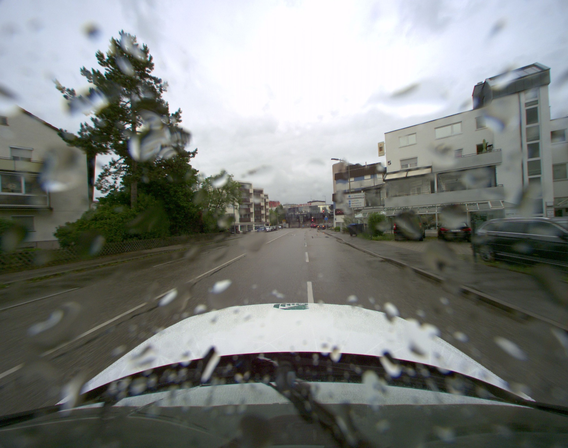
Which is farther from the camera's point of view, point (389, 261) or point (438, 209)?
point (438, 209)

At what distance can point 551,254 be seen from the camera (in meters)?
4.72

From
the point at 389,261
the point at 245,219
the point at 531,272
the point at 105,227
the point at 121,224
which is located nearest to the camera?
the point at 531,272

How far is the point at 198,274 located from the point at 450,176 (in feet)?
94.1

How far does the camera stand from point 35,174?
16.4 m

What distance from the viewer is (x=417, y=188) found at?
2598 centimetres

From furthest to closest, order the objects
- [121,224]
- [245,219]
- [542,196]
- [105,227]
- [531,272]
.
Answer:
[245,219] → [542,196] → [121,224] → [105,227] → [531,272]

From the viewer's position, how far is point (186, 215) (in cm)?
2138

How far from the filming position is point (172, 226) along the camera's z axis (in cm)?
2334

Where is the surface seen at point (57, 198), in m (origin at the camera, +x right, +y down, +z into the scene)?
(-19.52, -2.01, 18.01)

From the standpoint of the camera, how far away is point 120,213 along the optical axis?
1438 centimetres

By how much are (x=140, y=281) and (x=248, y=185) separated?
57185mm

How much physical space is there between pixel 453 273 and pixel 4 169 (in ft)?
89.7

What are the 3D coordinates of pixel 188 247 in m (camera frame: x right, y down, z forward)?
(-8.41, 2.10, 17.91)

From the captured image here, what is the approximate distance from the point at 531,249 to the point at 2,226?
19055 mm

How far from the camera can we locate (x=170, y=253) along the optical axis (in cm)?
1539

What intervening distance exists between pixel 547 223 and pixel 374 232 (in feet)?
45.7

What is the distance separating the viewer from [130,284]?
6142 mm

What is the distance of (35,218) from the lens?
17.2m

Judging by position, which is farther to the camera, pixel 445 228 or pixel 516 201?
pixel 516 201

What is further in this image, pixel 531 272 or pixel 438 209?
pixel 438 209

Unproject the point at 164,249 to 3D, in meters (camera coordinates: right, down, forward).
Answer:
(-9.65, 2.10, 16.63)

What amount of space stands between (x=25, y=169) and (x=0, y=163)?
1.18 m
